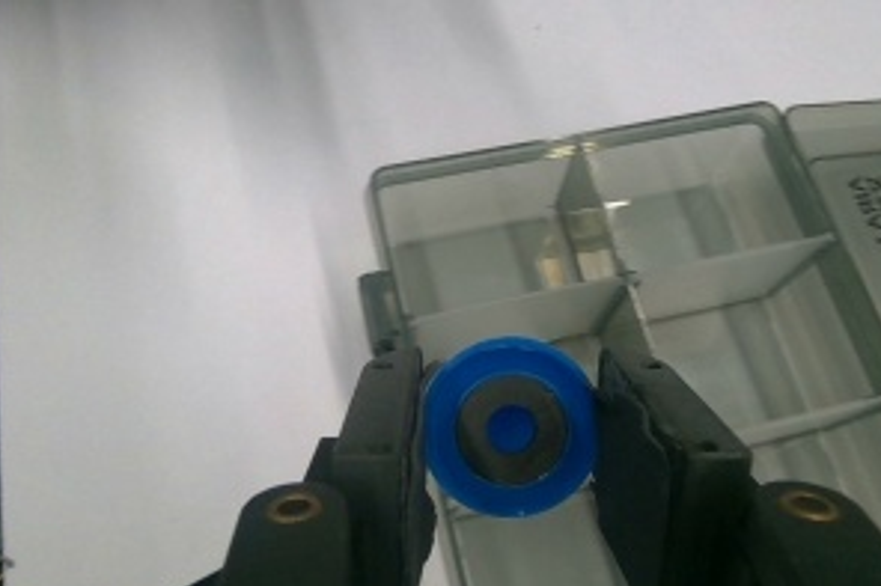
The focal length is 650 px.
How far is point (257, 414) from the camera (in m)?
0.205
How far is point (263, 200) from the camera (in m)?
0.230
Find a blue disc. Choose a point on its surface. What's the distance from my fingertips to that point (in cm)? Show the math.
Where the fingertips would meet: at (505, 394), depth ≈ 11.2 cm
Blue disc: at (501, 358), depth ≈ 8.6 cm
Ahead = object depth - fingertip depth = 8.6 - 11.2 = -2.6 cm
Right of the fingertips ≈ -0.3 cm
Down from the fingertips ≈ -0.6 cm
Total distance = √(ahead² + right² + down²) = √((-2.6)² + (-0.3)² + (-0.6)²) = 2.7 cm
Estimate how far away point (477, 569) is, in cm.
19.2
